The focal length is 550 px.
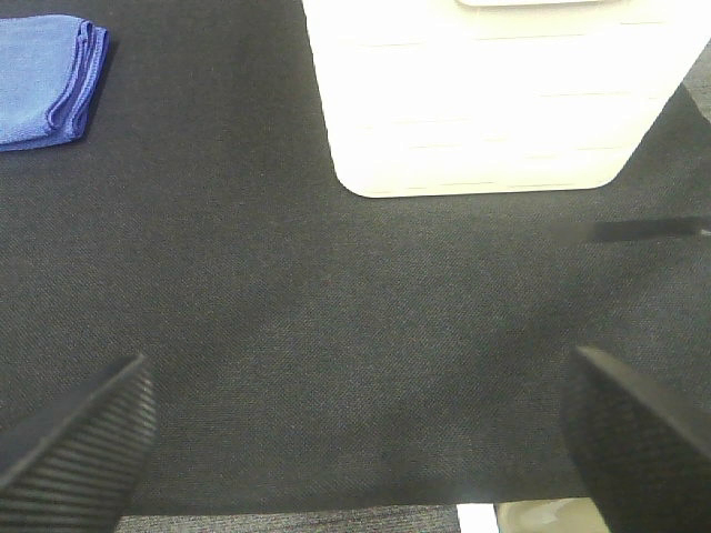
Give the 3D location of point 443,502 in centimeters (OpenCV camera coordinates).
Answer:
(4.5, 13.1, 28.7)

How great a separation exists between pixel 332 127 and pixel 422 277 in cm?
11.2

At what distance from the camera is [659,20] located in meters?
0.27

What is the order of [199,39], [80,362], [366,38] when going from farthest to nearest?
1. [199,39]
2. [80,362]
3. [366,38]

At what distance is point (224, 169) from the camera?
41.3cm

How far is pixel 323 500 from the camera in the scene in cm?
28.8

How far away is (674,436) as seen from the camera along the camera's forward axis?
0.259 feet

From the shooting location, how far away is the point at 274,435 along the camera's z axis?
0.31m

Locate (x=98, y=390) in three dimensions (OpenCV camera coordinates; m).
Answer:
(-0.041, 0.023, 0.089)

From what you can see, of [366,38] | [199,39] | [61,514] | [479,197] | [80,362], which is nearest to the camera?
[61,514]

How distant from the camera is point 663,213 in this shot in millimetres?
390

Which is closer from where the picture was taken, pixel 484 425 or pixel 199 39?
pixel 484 425

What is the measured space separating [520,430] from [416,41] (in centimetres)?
21.3

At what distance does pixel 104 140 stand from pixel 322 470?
0.974ft

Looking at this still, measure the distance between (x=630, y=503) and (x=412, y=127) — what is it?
10.45 inches

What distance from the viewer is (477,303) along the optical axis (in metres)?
0.35

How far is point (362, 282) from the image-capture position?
359 millimetres

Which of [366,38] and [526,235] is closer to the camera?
[366,38]

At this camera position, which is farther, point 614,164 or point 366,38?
point 614,164

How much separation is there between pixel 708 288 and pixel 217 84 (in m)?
0.39

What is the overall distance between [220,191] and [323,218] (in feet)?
0.26

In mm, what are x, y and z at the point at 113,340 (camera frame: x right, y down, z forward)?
(-146, 56, 337)

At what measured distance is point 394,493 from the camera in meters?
0.29
